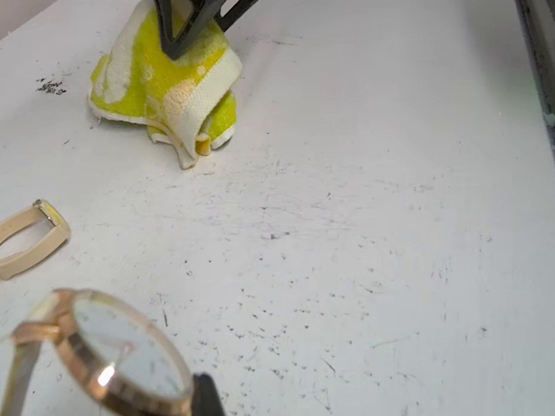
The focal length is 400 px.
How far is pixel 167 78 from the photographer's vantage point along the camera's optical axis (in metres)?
0.304

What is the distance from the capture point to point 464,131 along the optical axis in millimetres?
343

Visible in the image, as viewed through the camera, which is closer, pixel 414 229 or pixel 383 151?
pixel 414 229

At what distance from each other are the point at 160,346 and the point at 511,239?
0.249 metres

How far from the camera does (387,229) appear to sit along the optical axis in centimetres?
28.5

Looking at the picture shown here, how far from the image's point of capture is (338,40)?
45.9 cm

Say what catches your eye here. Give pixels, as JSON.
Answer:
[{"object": "rose-gold watch", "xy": [133, 351]}]

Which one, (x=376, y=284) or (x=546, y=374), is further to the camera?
(x=376, y=284)

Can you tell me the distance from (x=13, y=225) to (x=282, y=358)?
221mm

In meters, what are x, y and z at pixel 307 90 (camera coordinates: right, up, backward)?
(0.026, 0.106, -0.396)

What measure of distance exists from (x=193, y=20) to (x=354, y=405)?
0.771ft

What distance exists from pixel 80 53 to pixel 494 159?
482 mm

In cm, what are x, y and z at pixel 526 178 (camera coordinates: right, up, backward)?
(15.7, 2.1, -31.0)

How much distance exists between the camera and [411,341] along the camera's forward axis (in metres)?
0.237

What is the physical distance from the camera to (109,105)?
348 millimetres

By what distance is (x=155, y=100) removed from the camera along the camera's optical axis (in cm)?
31.7

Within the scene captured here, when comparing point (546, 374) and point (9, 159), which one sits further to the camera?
point (9, 159)

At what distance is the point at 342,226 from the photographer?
0.940 ft
